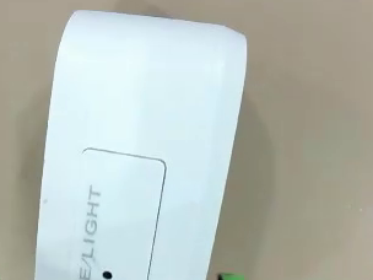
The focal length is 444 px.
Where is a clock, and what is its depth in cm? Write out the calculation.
Location: (143, 136)
Edges: (39, 208), (214, 236)
Size in the image = √((214 - 39)² + (236 - 208)²) = 177 px
Physical size ≈ 4.6 cm
Distance from the camera = focal length · physical size / size in the image = 444 · 4.6 / 177 = 11.5 cm
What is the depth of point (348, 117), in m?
0.177
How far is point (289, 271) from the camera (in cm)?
19.4
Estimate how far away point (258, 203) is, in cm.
18.6
